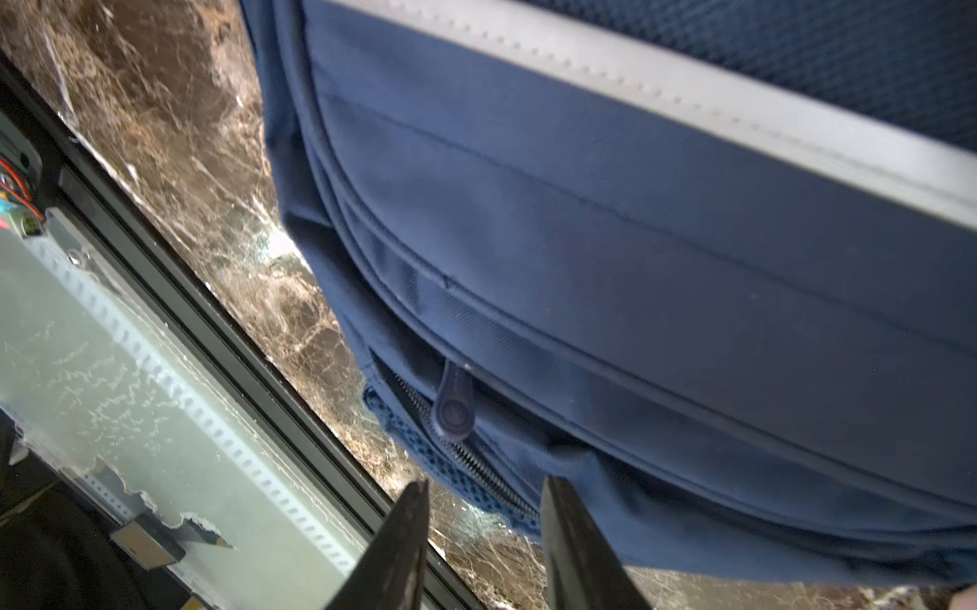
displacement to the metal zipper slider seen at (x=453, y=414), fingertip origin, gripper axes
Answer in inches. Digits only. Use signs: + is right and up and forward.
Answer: -0.4, 0.4, 0.8
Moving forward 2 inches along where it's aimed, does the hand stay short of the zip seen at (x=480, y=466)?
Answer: No.
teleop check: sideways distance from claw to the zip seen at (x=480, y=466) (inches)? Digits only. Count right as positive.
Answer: -0.1
